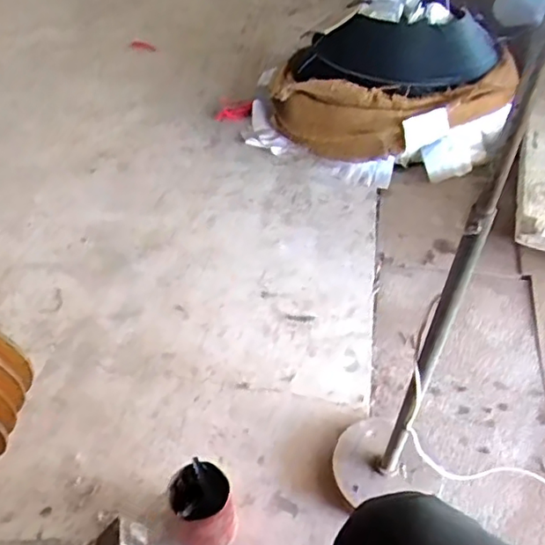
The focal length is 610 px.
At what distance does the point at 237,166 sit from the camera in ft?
4.834

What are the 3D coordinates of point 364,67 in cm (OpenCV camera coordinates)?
(21.8, -48.4, 142.8)

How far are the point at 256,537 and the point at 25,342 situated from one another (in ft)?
1.730

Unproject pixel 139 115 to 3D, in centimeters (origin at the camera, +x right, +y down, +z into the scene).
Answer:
(-34.4, -40.6, 157.6)

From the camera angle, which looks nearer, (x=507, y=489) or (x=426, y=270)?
(x=507, y=489)

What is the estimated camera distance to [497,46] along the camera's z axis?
159.2 centimetres

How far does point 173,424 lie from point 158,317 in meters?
0.237

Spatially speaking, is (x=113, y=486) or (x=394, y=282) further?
(x=394, y=282)

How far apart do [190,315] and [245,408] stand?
23.7 cm

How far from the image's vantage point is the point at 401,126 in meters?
1.337

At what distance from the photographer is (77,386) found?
1.051 metres

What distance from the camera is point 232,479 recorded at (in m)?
0.980

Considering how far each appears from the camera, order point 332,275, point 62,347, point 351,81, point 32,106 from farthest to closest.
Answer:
point 32,106, point 351,81, point 332,275, point 62,347

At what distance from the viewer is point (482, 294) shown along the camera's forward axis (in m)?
1.189

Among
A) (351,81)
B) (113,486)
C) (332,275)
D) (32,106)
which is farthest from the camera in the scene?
(32,106)

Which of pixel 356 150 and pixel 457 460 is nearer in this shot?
pixel 457 460

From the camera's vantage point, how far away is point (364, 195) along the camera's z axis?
139.0 centimetres

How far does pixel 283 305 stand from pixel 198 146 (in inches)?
21.18

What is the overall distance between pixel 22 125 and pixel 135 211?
0.541m

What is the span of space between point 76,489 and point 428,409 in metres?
0.587

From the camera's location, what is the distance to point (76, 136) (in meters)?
1.670

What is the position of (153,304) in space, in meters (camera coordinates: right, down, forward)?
(-0.231, 0.062, 1.183)

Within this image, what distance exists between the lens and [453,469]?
37.66 inches
